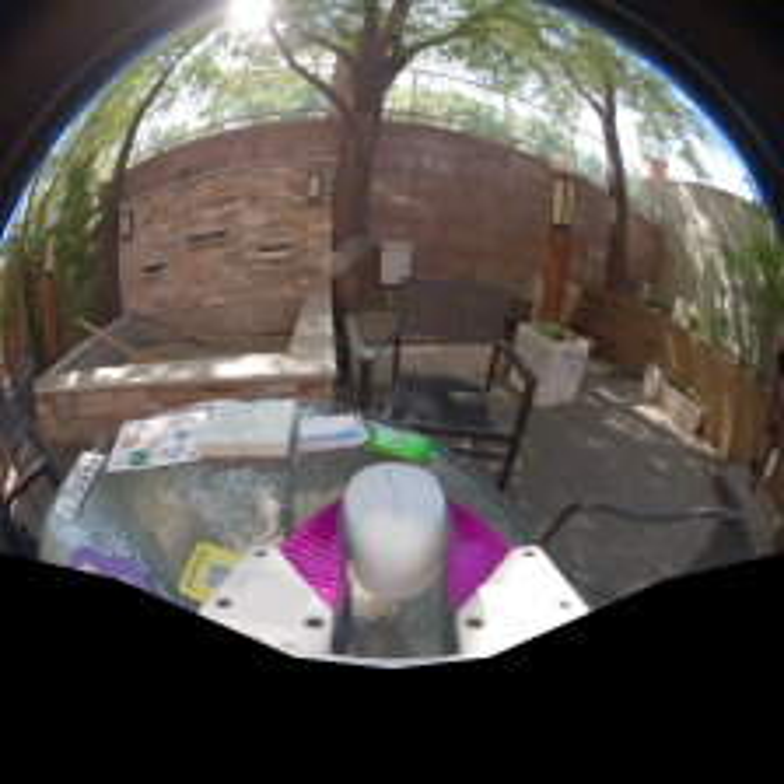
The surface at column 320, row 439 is 0.7 inches above the table.
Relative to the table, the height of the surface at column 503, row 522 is 0.0 inches.
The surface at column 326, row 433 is 0.8 inches above the table.
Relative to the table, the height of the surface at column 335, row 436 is 0.7 inches.
